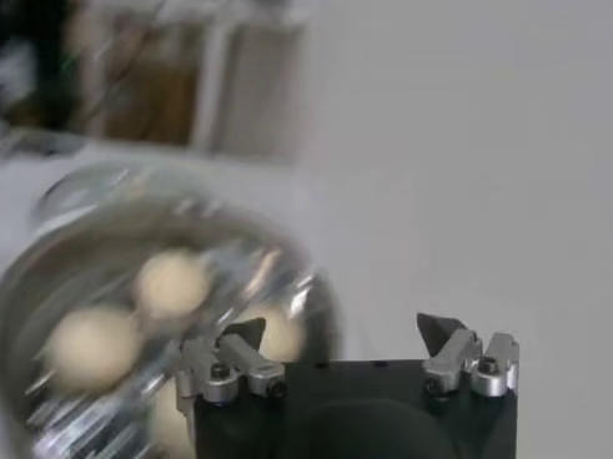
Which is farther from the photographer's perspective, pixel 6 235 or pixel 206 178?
pixel 206 178

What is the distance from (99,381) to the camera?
14.72 inches

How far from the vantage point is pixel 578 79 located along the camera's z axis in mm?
351

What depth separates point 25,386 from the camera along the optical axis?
1.197 feet

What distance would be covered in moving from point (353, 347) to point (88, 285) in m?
0.411

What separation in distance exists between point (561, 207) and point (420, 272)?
0.225 metres

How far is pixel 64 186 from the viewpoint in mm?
780

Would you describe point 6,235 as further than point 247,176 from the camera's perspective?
No

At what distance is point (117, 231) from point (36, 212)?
365mm

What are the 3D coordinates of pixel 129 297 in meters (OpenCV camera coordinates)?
(-0.194, 0.075, 0.461)

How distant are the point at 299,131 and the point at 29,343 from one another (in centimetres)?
77.0

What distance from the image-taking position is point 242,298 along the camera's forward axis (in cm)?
47.2

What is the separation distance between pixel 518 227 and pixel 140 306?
0.406 m

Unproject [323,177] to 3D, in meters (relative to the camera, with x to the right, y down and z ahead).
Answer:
(0.038, -0.109, 0.870)

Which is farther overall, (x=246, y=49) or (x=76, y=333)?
(x=246, y=49)

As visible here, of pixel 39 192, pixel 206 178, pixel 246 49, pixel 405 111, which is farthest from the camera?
pixel 246 49

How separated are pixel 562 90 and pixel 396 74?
0.997ft

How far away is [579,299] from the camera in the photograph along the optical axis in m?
0.348

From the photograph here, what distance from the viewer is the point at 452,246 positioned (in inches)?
19.95

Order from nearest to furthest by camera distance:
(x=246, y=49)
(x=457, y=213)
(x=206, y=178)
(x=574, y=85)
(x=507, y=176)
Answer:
(x=574, y=85) < (x=507, y=176) < (x=457, y=213) < (x=206, y=178) < (x=246, y=49)

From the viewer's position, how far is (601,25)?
32.9 centimetres

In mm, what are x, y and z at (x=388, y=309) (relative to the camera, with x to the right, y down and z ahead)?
(128, 125, 630)

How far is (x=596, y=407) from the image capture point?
329 millimetres
